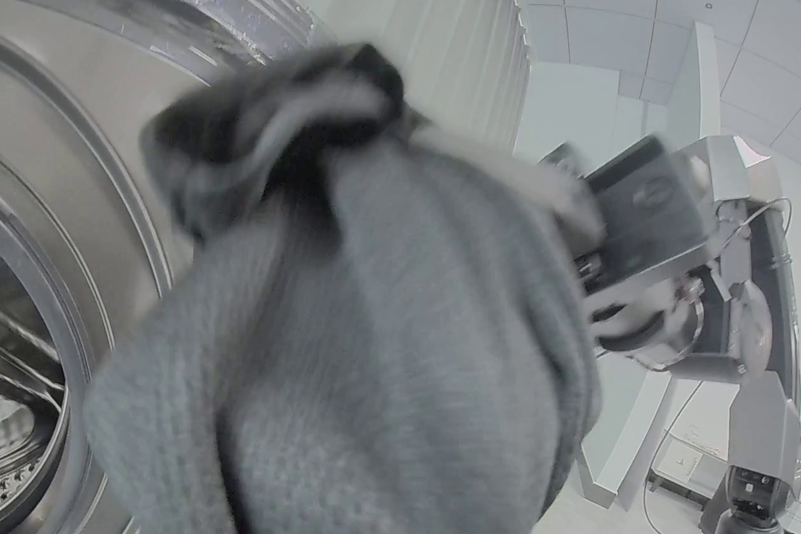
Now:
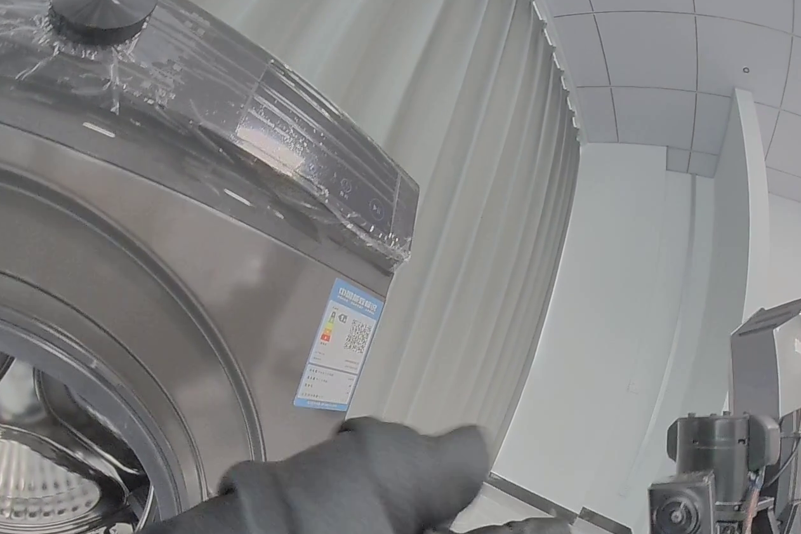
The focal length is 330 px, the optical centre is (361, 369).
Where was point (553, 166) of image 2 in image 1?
[501, 78]
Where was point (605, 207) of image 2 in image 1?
[553, 125]
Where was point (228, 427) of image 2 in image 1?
[131, 266]
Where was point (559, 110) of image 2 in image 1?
[509, 24]
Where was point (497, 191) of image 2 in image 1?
[440, 96]
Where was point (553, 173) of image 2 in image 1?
[500, 85]
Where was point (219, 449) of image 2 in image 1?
[124, 292]
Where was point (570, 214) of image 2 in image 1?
[517, 130]
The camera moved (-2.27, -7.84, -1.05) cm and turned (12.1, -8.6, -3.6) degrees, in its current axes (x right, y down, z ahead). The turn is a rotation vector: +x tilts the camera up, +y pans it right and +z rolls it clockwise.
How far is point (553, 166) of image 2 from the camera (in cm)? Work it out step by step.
In image 1: (501, 78)
Lens distortion: too large to triangulate
Depth by eye ≈ 156.2 cm
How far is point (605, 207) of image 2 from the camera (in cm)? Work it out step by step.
In image 1: (553, 125)
Lens distortion: too large to triangulate
Depth by eye ≈ 187.6 cm
